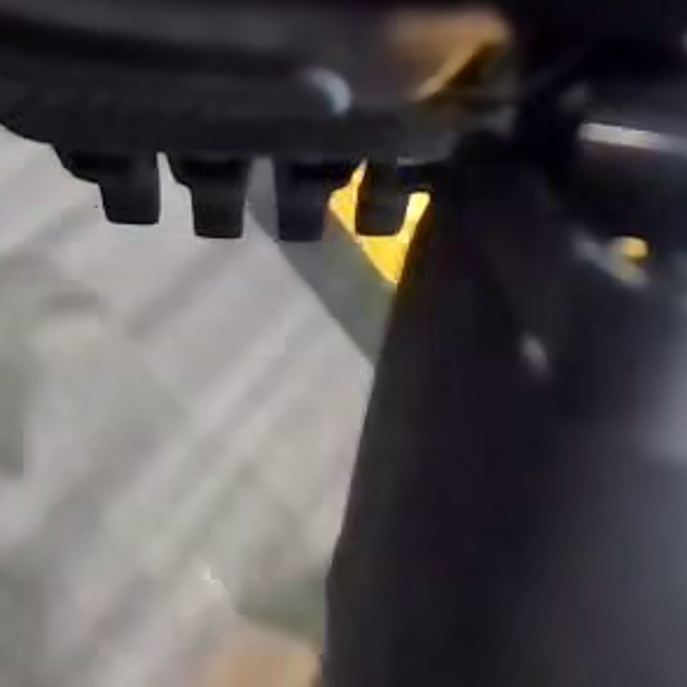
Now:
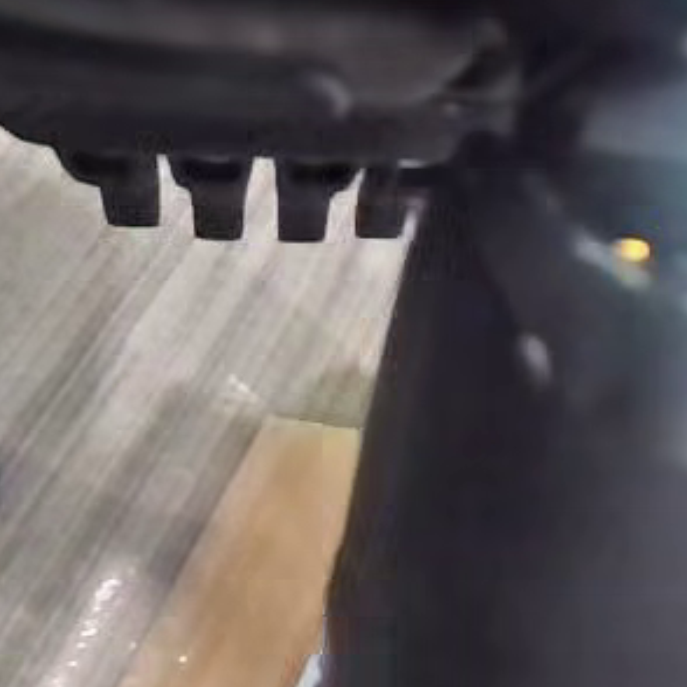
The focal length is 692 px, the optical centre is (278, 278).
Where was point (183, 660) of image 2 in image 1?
out of view
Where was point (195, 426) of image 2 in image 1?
[157, 618]
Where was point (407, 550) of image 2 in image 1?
on the gripper
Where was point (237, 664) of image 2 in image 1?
out of view
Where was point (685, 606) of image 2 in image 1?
moved
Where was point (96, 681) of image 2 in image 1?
out of view
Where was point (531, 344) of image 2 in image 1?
on the gripper
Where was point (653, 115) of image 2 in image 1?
moved
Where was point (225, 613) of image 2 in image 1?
out of view
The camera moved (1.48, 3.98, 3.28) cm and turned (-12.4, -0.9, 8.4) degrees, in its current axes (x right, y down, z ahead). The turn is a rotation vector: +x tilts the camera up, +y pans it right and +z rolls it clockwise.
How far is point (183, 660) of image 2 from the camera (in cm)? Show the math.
Match in image 1: out of view, so can't triangulate
Depth ≈ 55.8 cm
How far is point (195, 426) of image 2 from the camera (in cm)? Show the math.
Match in image 1: (157, 618)
Lens distortion: small
With the camera's turn undone = (157, 618) rotated by (12.4, 0.9, -8.4) degrees = (214, 459)
Disparity in y = 459 − 426 = 33 px
Pixels from centre = 459 − 278 = 181 px
Depth = (focal length × move down − pixels from centre × move ahead) / disparity = (692 × 3.98 − 181 × 3.28) / 33 = (2754.16 − 593.68) / 33 = 2160.48 / 33 = 65.5 cm
